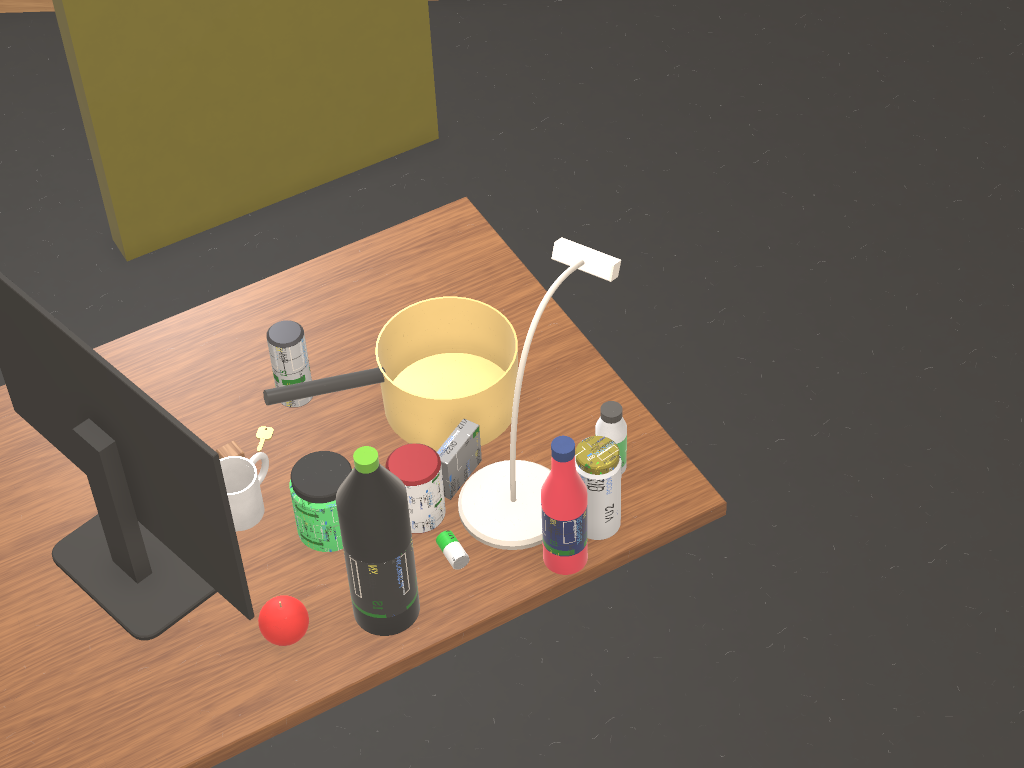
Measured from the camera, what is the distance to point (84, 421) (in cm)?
242.3

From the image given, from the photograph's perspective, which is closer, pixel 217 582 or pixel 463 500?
pixel 217 582

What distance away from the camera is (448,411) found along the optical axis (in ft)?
8.758

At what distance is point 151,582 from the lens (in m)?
2.588

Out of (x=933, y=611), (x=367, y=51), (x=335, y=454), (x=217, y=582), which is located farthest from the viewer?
(x=367, y=51)

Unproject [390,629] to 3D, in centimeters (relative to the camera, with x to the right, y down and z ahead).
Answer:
(-15.8, 31.9, 251.9)

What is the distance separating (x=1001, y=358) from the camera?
13.473ft

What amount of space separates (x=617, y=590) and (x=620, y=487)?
3.905ft

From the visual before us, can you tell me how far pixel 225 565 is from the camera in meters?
2.357

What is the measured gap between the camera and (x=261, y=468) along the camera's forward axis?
2.687 meters

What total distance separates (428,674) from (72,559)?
3.706ft

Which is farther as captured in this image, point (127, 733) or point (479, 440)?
point (479, 440)

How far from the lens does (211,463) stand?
86.27 inches

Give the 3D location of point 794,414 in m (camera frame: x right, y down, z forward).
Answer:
(0.585, 0.063, 4.020)

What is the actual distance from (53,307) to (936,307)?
76.48 inches

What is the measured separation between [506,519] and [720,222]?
193.5 centimetres

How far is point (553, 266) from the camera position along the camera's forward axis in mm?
4342
